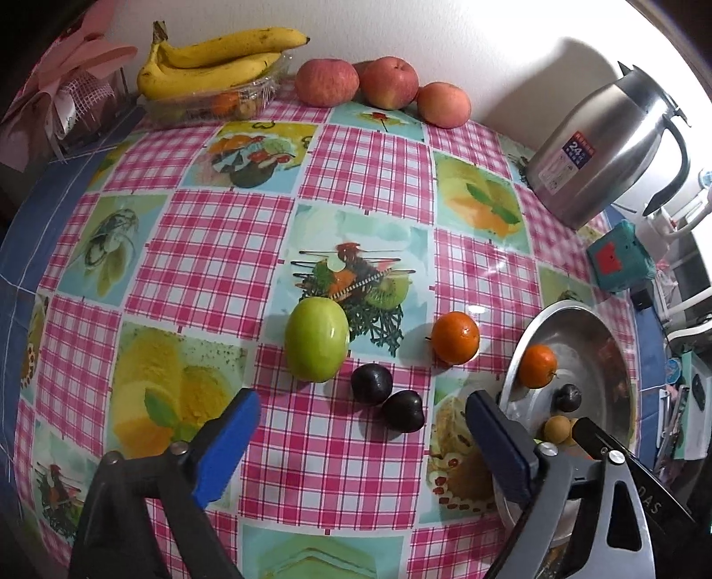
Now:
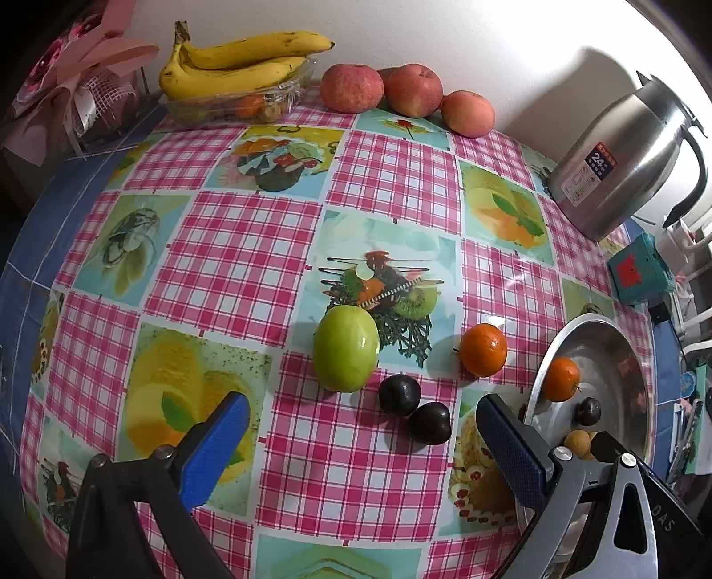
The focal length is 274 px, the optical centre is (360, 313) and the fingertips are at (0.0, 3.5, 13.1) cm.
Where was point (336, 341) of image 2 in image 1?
[306, 332]
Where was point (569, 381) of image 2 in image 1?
[545, 367]
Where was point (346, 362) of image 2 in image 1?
[316, 352]
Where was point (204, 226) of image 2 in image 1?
[180, 224]
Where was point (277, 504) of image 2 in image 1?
[259, 495]
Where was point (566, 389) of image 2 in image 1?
[542, 375]
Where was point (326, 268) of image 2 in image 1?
[298, 261]
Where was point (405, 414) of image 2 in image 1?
[378, 403]
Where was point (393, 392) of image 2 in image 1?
[365, 381]
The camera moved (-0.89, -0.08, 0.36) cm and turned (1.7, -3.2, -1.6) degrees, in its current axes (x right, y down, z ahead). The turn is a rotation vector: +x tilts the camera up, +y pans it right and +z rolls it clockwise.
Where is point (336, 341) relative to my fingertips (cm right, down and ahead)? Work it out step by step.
Match in image 1: (306, 332)
Lens distortion: small
Without the rotation = (306, 332) rotated by (-1.7, 3.2, 1.6) degrees = (321, 339)
Shift in x = 321 - 336 = -15 px
Pixels from centre = 321 - 360 = -39 px
Depth = (focal length * move right - pixels from centre * move ahead) / shift = (274 * (-0.89) - (-39) * 0.36) / (-15) = (-243.86 - (-14.04)) / (-15) = -229.82 / (-15) = 15.3 cm
Right of the camera = (x - centre x) * depth / focal length = (336 - 360) * 15.3 / 274 = -1.3 cm
Down from the camera = (y - centre y) * depth / focal length = (341 - 313) * 15.3 / 274 = 1.6 cm
Offset = (right, down, depth) - fingertips = (-1.3, 1.6, 15.3) - (0.0, 3.5, 13.1) = (-1.3, -1.9, 2.2) cm
Between the fingers? no
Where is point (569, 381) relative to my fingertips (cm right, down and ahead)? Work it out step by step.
Match in image 1: (545, 367)
Lens distortion: too large to triangulate
Estimated depth ≈ 16.0 cm
Right of the camera ≈ 15.9 cm
Down from the camera ≈ 5.2 cm
Offset = (right, down, depth) - fingertips = (15.9, 5.2, 16.0) - (0.0, 3.5, 13.1) = (15.9, 1.7, 2.9) cm
Between the fingers? no
